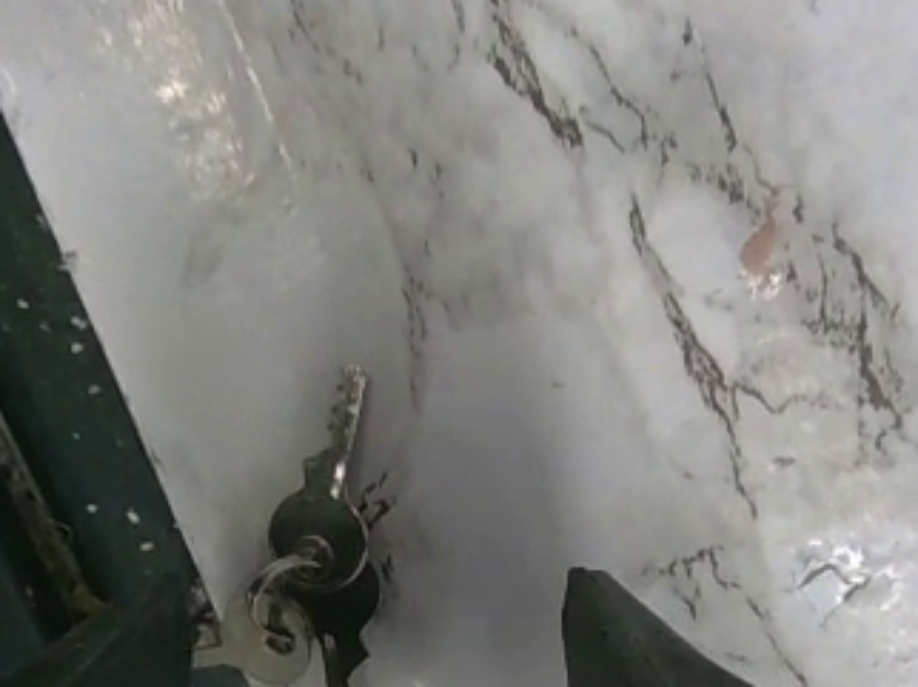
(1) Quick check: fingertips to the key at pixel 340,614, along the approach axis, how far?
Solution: 0.8 centimeters.
